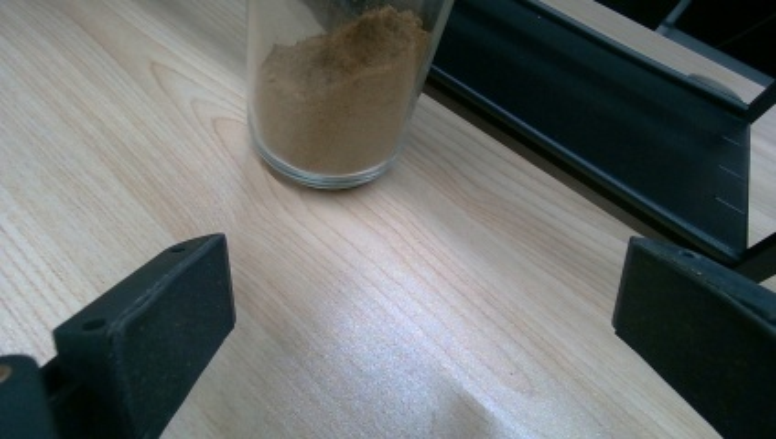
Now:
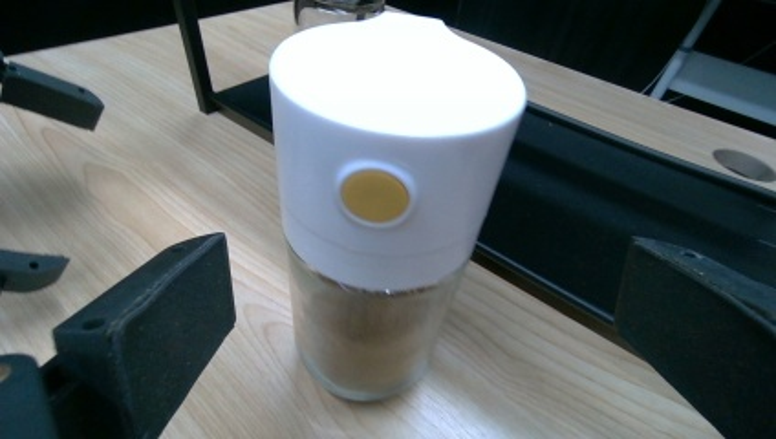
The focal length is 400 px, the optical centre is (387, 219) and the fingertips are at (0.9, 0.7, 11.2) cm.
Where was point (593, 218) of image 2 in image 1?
[572, 92]
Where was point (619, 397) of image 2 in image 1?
[579, 234]
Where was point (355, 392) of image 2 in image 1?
[309, 177]
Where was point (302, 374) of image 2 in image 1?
[251, 163]
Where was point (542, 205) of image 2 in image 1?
[522, 74]
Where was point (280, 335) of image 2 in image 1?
[231, 129]
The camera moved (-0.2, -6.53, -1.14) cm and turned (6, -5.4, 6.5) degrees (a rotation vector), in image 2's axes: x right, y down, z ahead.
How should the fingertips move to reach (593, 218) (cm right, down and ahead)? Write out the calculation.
Same point in image 1: (572, 92)
Lens distortion: small
Corrected for the turn = (572, 92) rotated by (-6, 5.4, -6.5) degrees = (599, 110)
Parallax in y = 110 − 218 = -108 px
Pixels from centre = 110 − 219 = -109 px
Depth = (focal length × move down − pixels from centre × move ahead) / parallax = (400 × (-6.53) − (-109) × (-1.14)) / (-108) = (-2612 − 124.26) / (-108) = -2736.26 / (-108) = 25.3 cm
Right of the camera = (x − centre x) × depth / focal length = (593 − 387) × 25.3 / 400 = 13.0 cm
Down from the camera = (y − centre y) × depth / focal length = (218 − 219) × 25.3 / 400 = -0.1 cm
From the fingertips = (right, down, depth) − fingertips = (13.0, -0.1, 25.3) − (0.9, 0.7, 11.2) = (12.1, -0.8, 14.1) cm
Would closing now pinch that exact spot? no
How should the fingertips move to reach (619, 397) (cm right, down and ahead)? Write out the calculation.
Same point in image 1: (579, 234)
Lens distortion: small
Corrected for the turn = (579, 234) rotated by (-6, 5.4, -6.5) degrees = (632, 253)
Parallax in y = 253 − 397 = -144 px
Pixels from centre = 253 − 219 = 34 px
Depth = (focal length × move down − pixels from centre × move ahead) / parallax = (400 × (-6.53) − 34 × (-1.14)) / (-144) = (-2612 − (-38.76)) / (-144) = -2573.24 / (-144) = 17.9 cm
Right of the camera = (x − centre x) × depth / focal length = (619 − 387) × 17.9 / 400 = 10.4 cm
Down from the camera = (y − centre y) × depth / focal length = (397 − 219) × 17.9 / 400 = 8.0 cm
From the fingertips = (right, down, depth) − fingertips = (10.4, 8.0, 17.9) − (0.9, 0.7, 11.2) = (9.5, 7.3, 6.7) cm
Would closing now pinch that exact spot? no
